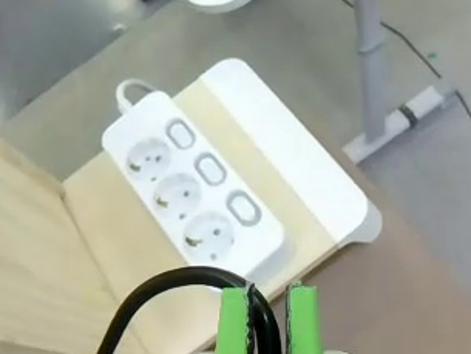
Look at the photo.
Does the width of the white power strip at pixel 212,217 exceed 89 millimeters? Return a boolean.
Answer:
false
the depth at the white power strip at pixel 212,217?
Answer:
39.7 centimeters.
